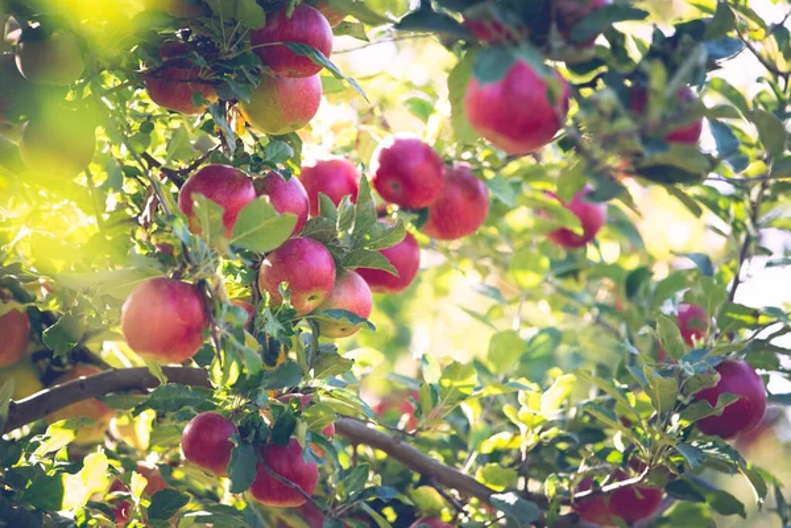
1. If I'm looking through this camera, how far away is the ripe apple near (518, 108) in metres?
1.06 metres
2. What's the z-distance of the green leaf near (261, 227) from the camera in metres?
1.09 metres
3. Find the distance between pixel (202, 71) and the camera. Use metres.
1.26 metres
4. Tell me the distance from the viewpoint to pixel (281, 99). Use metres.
1.29 metres
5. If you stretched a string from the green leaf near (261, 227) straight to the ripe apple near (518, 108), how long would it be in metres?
0.23 metres
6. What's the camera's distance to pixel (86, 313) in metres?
1.31 metres
